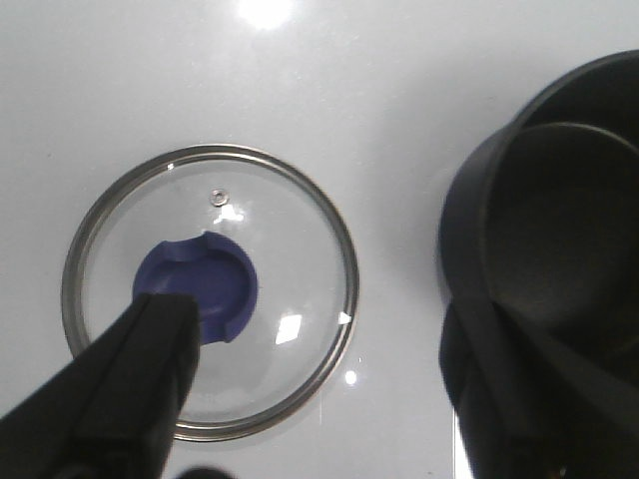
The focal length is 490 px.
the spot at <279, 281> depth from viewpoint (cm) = 30
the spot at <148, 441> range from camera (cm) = 7
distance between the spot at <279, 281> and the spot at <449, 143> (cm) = 13
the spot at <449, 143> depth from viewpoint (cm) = 30
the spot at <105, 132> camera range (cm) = 30
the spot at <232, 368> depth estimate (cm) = 29
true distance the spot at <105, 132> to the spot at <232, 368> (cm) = 16
